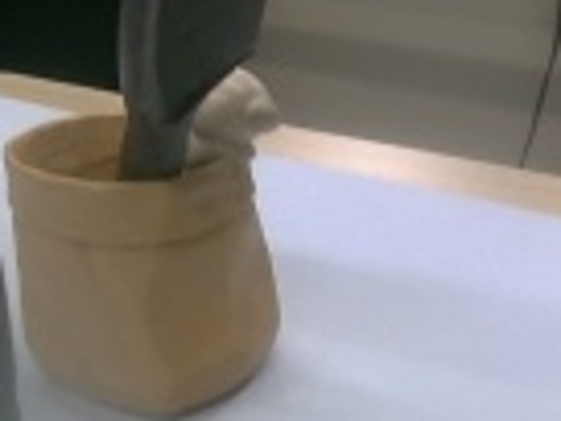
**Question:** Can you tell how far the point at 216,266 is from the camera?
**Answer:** 273 millimeters

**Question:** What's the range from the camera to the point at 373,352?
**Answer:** 311 millimeters

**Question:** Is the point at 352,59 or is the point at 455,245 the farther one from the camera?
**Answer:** The point at 352,59

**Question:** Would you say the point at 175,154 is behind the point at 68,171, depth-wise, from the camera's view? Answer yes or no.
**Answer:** No

